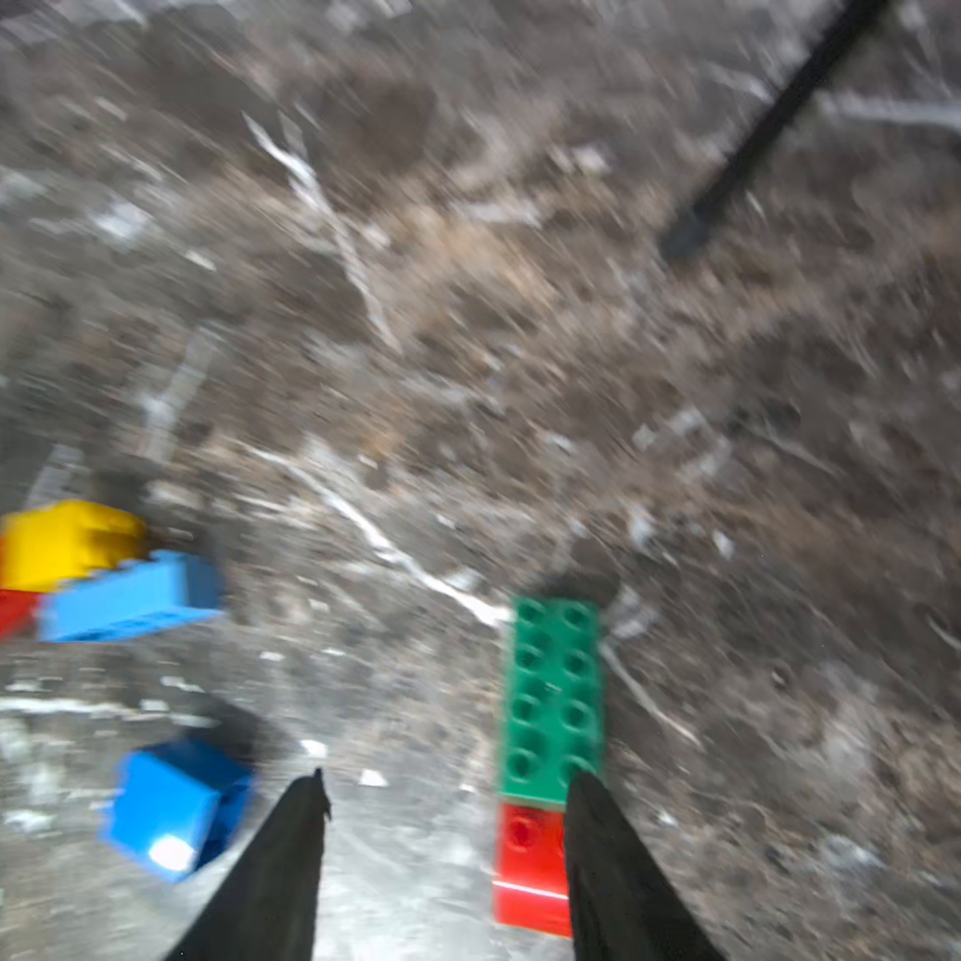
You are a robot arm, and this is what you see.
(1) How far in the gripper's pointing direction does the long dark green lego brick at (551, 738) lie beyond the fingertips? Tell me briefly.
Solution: Estimated 6.1 cm.
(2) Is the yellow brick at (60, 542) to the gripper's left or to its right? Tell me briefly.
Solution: From what I can see, left.
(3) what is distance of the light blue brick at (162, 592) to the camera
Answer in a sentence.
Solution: The camera is 22.2 cm from the light blue brick at (162, 592).
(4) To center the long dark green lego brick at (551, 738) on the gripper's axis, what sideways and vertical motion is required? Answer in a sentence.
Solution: The alignment correction needed for the long dark green lego brick at (551, 738) in the gripper frame is 3.7 cm to the right and 5.6 cm down.
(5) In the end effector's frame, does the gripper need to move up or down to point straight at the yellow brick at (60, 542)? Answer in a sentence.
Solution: To aim directly at the yellow brick at (60, 542), the end effector must shift, in its own frame, down.
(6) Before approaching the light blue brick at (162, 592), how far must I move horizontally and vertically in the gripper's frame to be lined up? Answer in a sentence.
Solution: In the tool frame, pointing the fingers straight at the light blue brick at (162, 592) calls for a shift of 11.4 cm to the left and 4.5 cm down.
